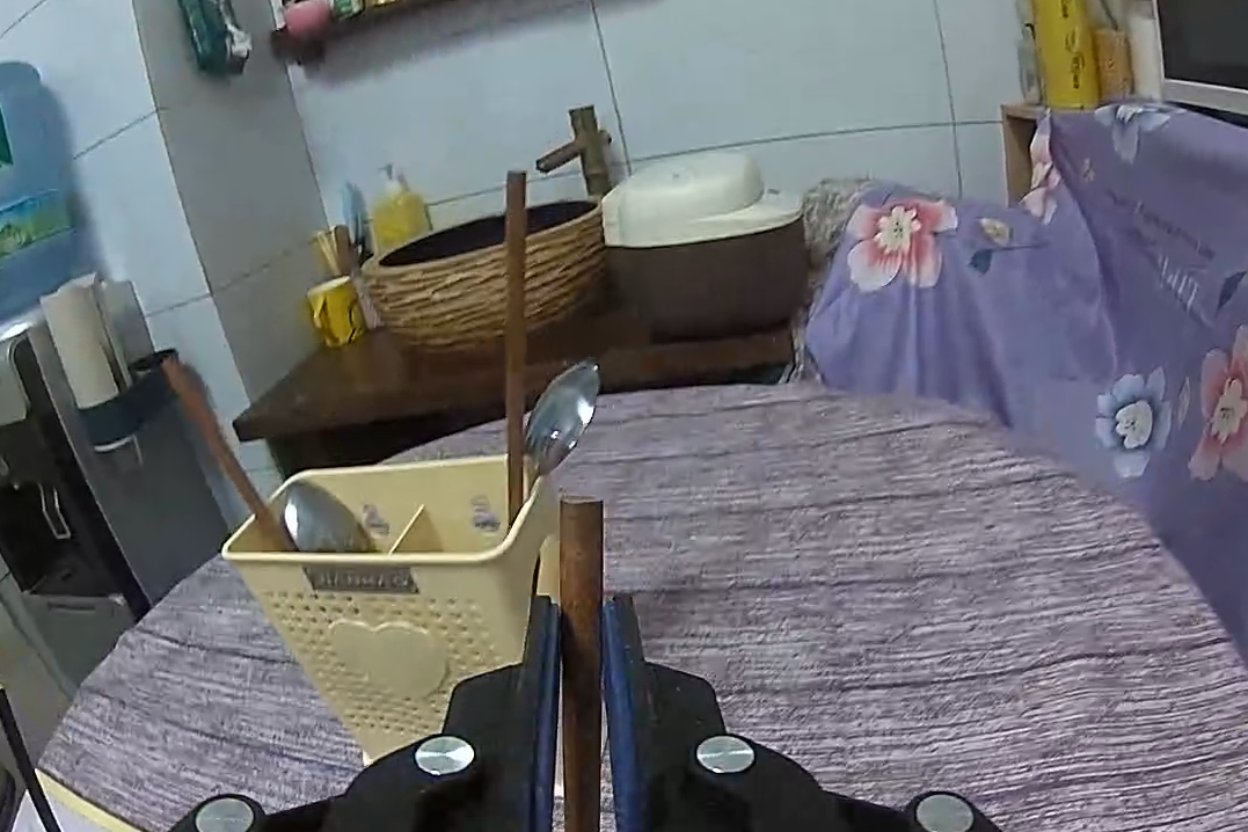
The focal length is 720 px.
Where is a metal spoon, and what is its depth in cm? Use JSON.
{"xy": [554, 428], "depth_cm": 27.7}
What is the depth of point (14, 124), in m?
0.710
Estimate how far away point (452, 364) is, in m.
0.925
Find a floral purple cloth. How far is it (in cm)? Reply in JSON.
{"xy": [1088, 328], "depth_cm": 71.3}
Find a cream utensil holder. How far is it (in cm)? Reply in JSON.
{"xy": [387, 632], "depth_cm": 27.4}
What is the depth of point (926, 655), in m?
0.328
